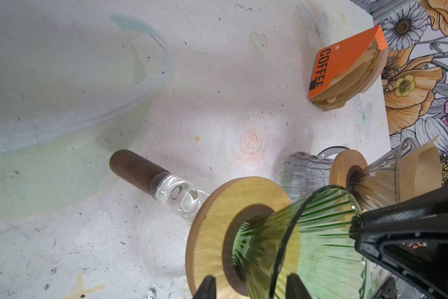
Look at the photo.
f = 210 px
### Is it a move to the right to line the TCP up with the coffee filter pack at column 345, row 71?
yep

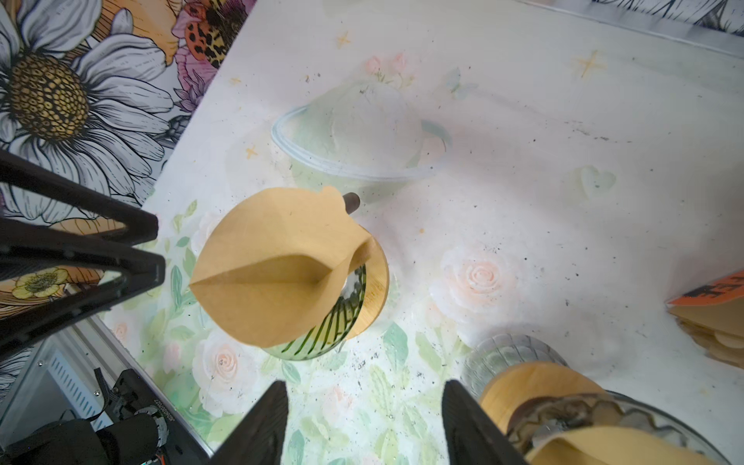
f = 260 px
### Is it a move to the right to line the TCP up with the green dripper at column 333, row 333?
nope

